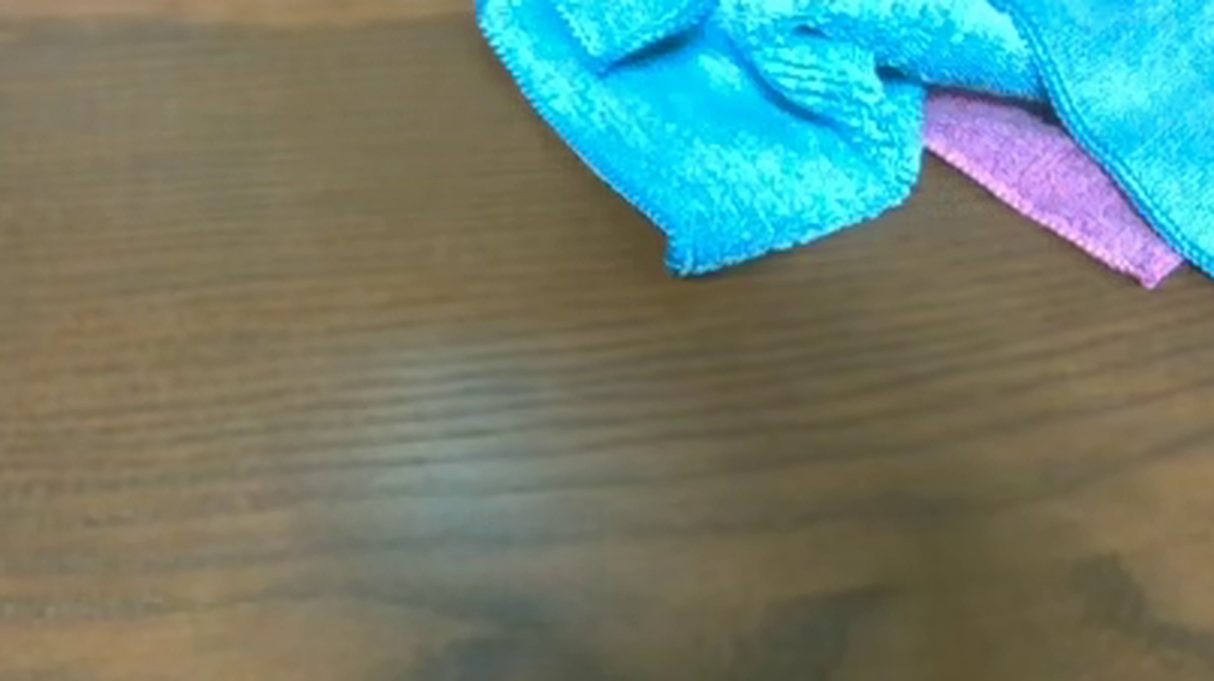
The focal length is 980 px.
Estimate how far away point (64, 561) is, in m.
0.19
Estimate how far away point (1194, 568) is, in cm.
21.7
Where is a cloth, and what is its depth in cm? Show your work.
Pixel: (1001, 143)
Edge pixels: (931, 94), (1176, 264)
Size in pixels = sqrt((1176 - 931)^2 + (264 - 94)^2) = 298 px
Real size: about 8.0 cm
Distance = focal length * real size / size in pixels = 980 * 8.0 / 298 = 26.3 cm
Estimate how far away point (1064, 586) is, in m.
0.21
